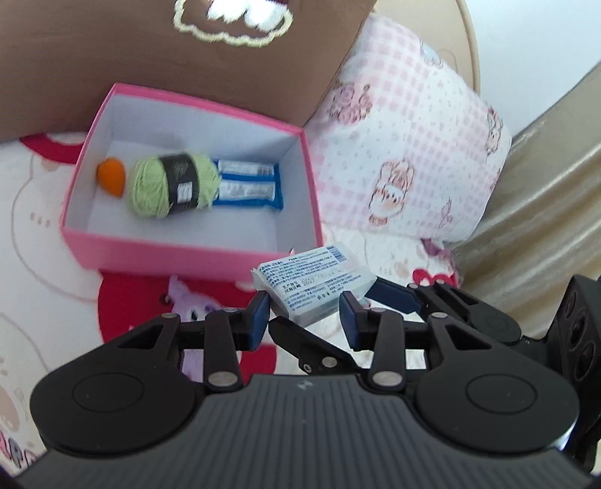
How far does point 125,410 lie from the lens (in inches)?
1.74

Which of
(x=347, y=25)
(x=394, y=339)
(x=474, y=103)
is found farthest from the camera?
(x=474, y=103)

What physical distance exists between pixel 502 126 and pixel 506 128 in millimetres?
30

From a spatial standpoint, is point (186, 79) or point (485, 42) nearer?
point (186, 79)

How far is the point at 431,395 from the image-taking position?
5.3 centimetres

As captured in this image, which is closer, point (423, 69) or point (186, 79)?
point (186, 79)

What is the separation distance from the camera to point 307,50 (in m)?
0.33

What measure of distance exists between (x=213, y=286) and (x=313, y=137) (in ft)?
0.92

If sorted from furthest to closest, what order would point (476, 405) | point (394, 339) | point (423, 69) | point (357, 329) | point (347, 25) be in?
point (423, 69), point (347, 25), point (357, 329), point (394, 339), point (476, 405)

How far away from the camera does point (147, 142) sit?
1.178 feet

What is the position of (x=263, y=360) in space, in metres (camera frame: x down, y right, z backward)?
(0.164, -0.051, -0.335)

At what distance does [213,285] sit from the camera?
1.130ft

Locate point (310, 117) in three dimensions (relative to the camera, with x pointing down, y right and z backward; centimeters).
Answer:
(-19.6, 1.2, -44.9)

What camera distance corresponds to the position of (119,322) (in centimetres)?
25.7

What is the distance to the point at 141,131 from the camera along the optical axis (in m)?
0.34

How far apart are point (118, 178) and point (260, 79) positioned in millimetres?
231

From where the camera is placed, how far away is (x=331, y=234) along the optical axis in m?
0.49

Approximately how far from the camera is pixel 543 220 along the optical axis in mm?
704

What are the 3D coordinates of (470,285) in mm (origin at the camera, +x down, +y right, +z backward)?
(197, 630, -910)

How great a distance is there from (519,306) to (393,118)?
0.77 meters

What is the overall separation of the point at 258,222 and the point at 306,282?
10.88 inches

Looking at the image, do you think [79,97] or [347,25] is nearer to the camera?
[79,97]

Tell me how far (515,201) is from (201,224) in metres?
0.98
